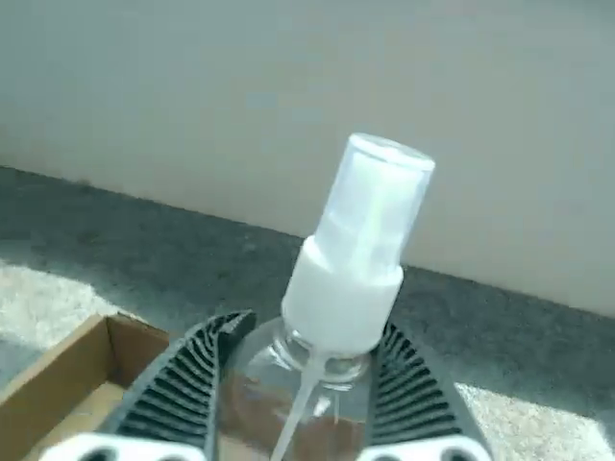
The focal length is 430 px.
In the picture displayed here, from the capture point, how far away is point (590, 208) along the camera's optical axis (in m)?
0.314

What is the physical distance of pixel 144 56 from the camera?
0.313 meters

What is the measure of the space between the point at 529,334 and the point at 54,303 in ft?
1.068

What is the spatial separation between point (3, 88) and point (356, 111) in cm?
28.3

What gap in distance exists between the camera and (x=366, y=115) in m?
0.307

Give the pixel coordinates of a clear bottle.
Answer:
[252,389]

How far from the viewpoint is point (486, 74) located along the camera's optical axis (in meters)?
0.280

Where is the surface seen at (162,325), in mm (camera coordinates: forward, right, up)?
(267, -96, -58)

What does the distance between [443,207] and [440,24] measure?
0.129m

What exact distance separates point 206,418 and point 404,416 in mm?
39

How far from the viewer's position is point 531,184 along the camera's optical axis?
1.023 ft

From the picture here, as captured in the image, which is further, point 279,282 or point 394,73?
point 279,282

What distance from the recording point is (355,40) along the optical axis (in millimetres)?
283

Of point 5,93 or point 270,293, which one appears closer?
point 270,293

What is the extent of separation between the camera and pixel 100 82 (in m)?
0.328

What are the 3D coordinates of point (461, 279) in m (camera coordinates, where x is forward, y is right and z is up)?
(0.364, 0.120, -0.040)

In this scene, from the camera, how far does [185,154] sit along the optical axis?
1.139 ft

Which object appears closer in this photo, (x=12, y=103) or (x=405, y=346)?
(x=405, y=346)
